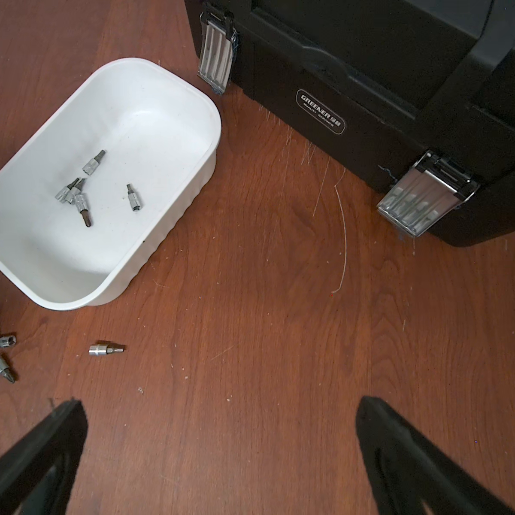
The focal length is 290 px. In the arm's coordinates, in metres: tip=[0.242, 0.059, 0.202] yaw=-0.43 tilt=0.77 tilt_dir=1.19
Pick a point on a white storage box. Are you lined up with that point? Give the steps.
White storage box: pixel (135, 111)
Where the gripper would land if lowered vertically: (235, 375)
Offset right in the picture ≈ -0.126 m
Offset up in the picture ≈ 0.291 m
Picture right, in the arm's axes = (cos(yaw), sin(yaw)) = (cos(-0.43), sin(-0.43)) = (0.909, -0.417)
Picture up, in the arm's axes = (-sin(yaw), cos(yaw)) = (0.417, 0.909)
Move = offset right · picture right + offset up · picture up = -0.126 · (0.909, -0.417) + 0.291 · (0.417, 0.909) = (0.007, 0.317) m
Goal = tip + move = (0.242, 0.059) + (0.007, 0.317) = (0.249, 0.376) m
Length of the move = √(0.007² + 0.317²) = 0.317 m
Lined up (within 0.02 m)? 0.317 ≥ 0.02, so no
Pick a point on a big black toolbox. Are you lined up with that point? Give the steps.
Big black toolbox: pixel (490, 97)
Where the gripper would land if lowered vertically: (235, 375)
Offset right in the picture ≈ 0.162 m
Offset up in the picture ≈ 0.161 m
Picture right, in the arm's axes = (cos(yaw), sin(yaw)) = (cos(-0.43), sin(-0.43)) = (0.909, -0.417)
Picture up, in the arm's axes = (-sin(yaw), cos(yaw)) = (0.417, 0.909)
Move = offset right · picture right + offset up · picture up = 0.162 · (0.909, -0.417) + 0.161 · (0.417, 0.909) = (0.214, 0.079) m
Goal = tip + move = (0.242, 0.059) + (0.214, 0.079) = (0.456, 0.138) m
Length of the move = √(0.214² + 0.079²) = 0.228 m
Lined up (within 0.02 m)? 0.228 ≥ 0.02, so no
